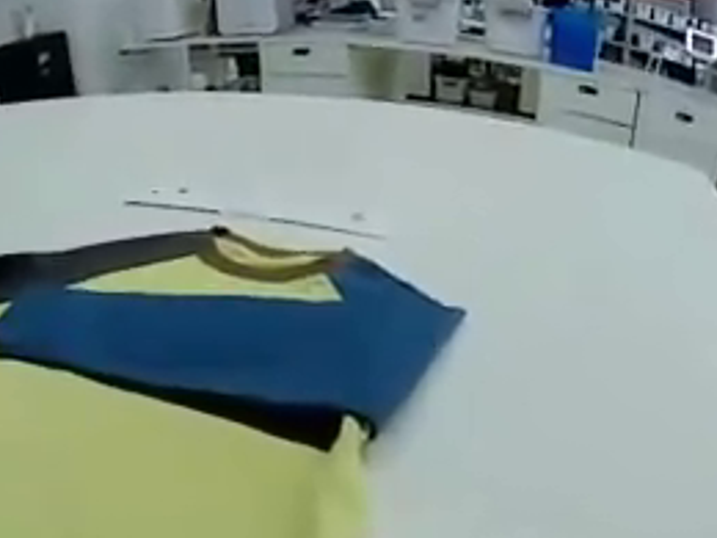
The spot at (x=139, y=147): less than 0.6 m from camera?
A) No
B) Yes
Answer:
A)
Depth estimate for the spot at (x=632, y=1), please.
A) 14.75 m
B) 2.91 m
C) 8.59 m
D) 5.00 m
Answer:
D)
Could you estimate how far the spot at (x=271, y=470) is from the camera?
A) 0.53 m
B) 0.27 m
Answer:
B)
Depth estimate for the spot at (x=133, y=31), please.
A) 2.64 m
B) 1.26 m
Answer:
A)
